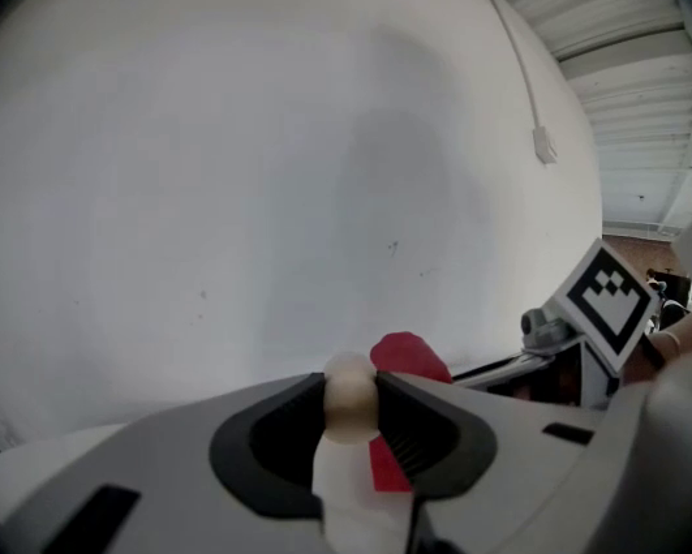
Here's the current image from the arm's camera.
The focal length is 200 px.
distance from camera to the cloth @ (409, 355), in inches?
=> The depth of the cloth @ (409, 355) is 6.6 in.
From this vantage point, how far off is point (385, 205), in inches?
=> The depth of point (385, 205) is 9.8 in.
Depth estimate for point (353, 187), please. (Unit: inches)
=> From where the picture was taken, point (353, 187) is about 9.2 in away.
